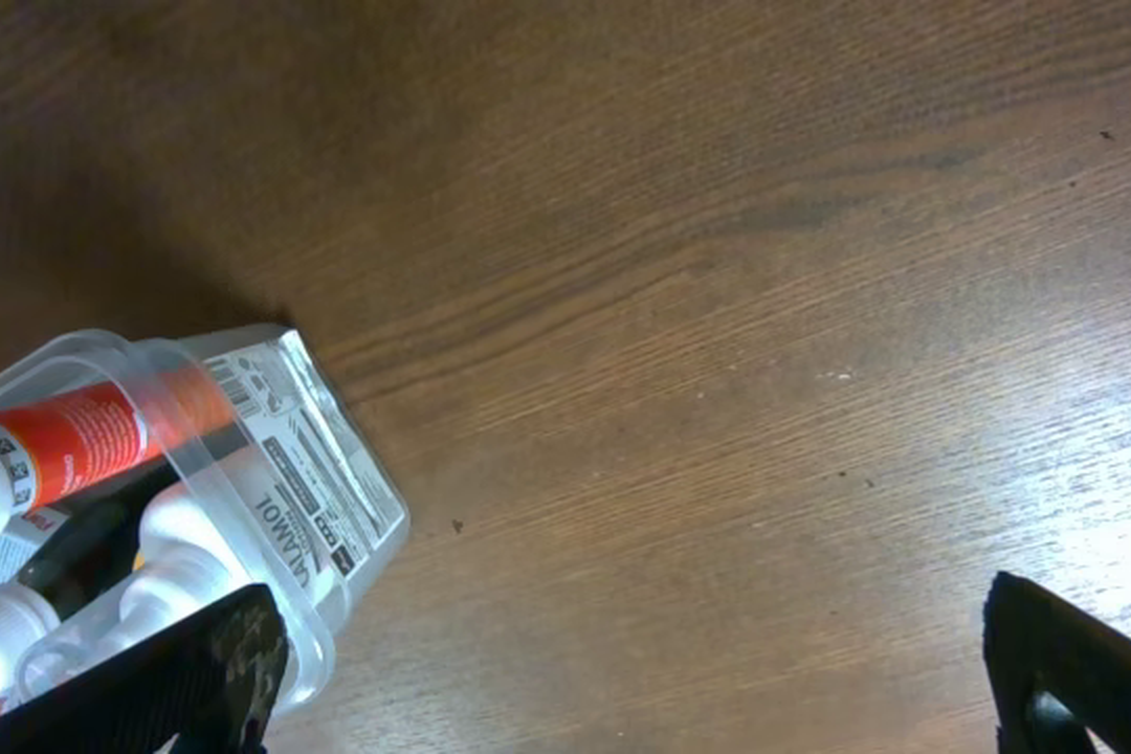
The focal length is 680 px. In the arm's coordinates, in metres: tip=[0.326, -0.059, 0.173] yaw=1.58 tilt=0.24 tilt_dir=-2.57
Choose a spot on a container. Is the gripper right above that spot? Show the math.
Container: at (290, 426)
Where the gripper would land: (669, 358)
Gap right in the image ≈ -0.135 m
Gap up in the image ≈ -0.019 m
Image right, in the arm's axes = (cos(yaw), sin(yaw)) = (cos(1.58), sin(1.58)) = (-0.009, 1.000)
Image up, in the arm's axes = (-sin(yaw), cos(yaw)) = (-1.000, -0.009)
Move = gap right × image right + gap up × image up = -0.135 × (-0.009, 1.000) + (-0.019) × (-1.000, -0.009) = (0.020, -0.135) m
Target = tip + move = (0.326, -0.059) + (0.020, -0.135) = (0.346, -0.194) m
Distance to move = √(0.020² + (-0.135)²) = 0.136 m
Lined up (within 0.02 m)? 0.136 ≥ 0.02, so no
